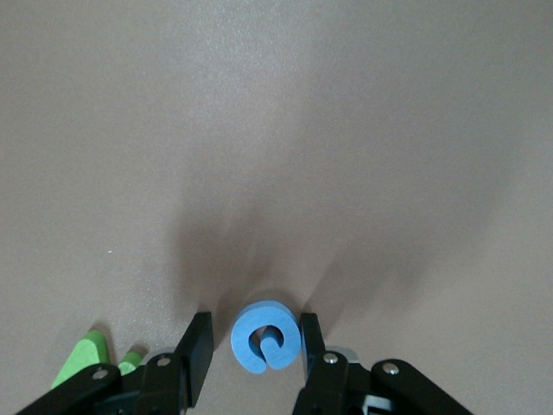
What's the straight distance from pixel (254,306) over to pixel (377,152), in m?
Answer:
I get 0.086 meters.
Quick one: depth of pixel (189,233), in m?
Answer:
Its depth is about 0.151 meters.
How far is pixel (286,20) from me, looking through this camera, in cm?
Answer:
The depth is 14.0 centimeters.
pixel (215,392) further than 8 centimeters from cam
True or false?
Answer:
true
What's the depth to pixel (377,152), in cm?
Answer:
14.8 centimeters from the camera.
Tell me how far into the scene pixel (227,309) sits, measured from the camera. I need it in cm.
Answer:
About 15.5 centimeters.
